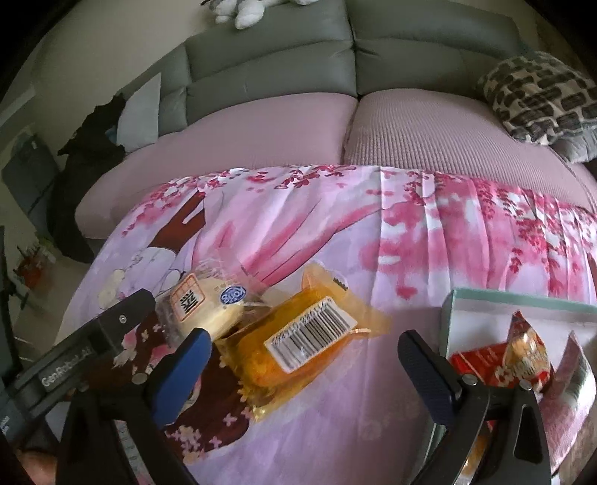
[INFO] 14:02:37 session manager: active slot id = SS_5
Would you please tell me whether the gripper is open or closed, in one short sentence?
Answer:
The gripper is open.
checking depth order, the pale bun near (x=209, y=309) or the orange packet near (x=298, y=340) nearer the camera?
Answer:
orange packet
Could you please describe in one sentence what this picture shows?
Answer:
A gripper reaches over a table with a pink and purple floral cloth, where there are two wrapped snacks and a box of more packets, with a sofa behind.
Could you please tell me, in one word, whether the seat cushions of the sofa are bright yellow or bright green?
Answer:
Pink.
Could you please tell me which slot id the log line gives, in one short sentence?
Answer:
The active slot id is SS_5.
